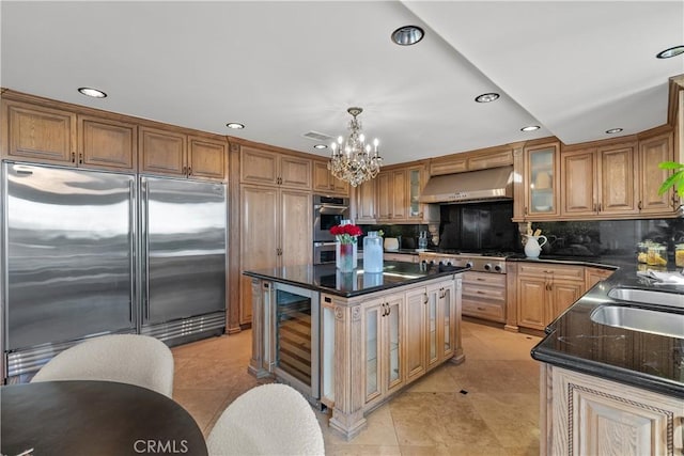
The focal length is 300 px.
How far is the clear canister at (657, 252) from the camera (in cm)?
283.0
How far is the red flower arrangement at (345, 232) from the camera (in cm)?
241.6
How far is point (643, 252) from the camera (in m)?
3.098
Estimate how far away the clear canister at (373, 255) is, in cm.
248.6
